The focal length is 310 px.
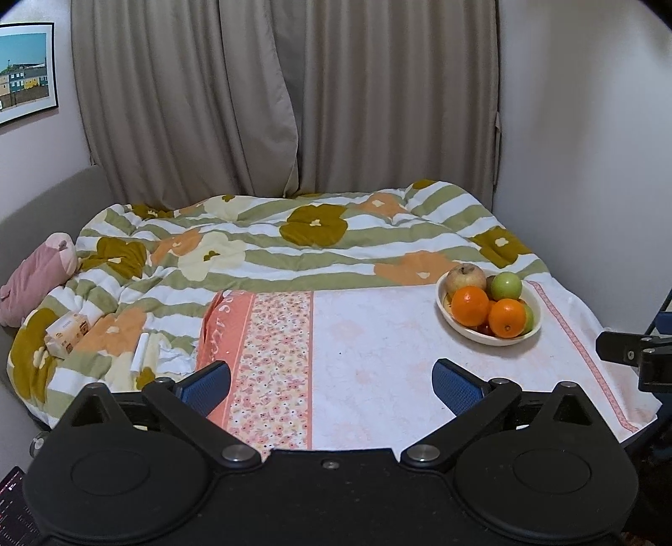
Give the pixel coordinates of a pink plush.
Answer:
(38, 277)

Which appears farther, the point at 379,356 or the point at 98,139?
the point at 98,139

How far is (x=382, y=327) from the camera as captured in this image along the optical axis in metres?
0.498

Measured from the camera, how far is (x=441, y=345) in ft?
1.501

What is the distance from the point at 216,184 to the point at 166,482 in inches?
63.08

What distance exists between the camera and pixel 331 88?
1.227m

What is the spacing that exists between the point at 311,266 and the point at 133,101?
129.1cm

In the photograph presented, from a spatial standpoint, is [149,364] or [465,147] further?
[465,147]

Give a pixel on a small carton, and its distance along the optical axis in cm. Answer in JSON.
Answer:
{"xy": [67, 332], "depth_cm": 65.0}

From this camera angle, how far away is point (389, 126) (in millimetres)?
1349

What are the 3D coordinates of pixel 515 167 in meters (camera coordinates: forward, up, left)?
(1.255, 0.605, -0.897)

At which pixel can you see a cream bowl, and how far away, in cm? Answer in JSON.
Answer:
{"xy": [525, 336], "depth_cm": 40.9}

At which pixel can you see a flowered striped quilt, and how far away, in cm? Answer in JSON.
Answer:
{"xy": [273, 248], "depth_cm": 107.8}

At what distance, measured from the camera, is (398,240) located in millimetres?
1044

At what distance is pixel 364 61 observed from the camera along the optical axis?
116.4 centimetres

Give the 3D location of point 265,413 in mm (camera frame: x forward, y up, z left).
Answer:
(379, -157, 85)

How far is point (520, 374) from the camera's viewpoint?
395mm

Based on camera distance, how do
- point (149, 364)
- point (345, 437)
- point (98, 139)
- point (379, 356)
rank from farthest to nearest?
point (98, 139), point (149, 364), point (379, 356), point (345, 437)

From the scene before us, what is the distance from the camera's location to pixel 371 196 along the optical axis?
1.378m

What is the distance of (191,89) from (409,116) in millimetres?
1051

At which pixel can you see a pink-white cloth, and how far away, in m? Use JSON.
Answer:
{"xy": [378, 336], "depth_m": 0.482}

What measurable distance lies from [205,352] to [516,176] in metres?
1.516

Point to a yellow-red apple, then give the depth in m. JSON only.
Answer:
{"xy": [465, 275], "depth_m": 0.492}
